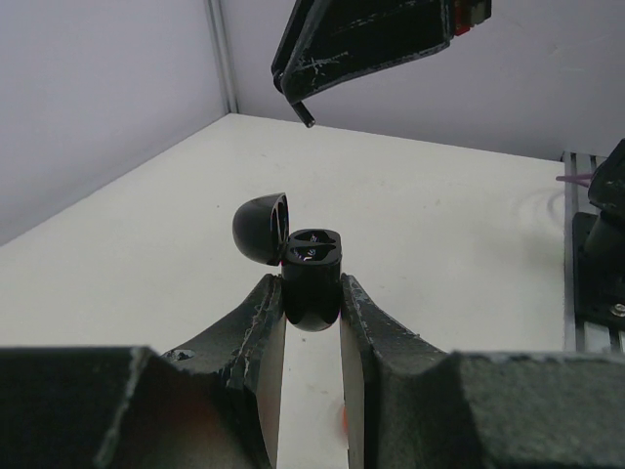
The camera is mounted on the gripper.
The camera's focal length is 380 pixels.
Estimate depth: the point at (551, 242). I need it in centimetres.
48.2
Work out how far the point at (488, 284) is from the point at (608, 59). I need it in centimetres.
43.9
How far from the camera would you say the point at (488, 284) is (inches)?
17.0
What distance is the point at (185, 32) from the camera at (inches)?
30.3
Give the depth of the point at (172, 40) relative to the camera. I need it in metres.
0.749
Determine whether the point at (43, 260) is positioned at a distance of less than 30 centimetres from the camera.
No.
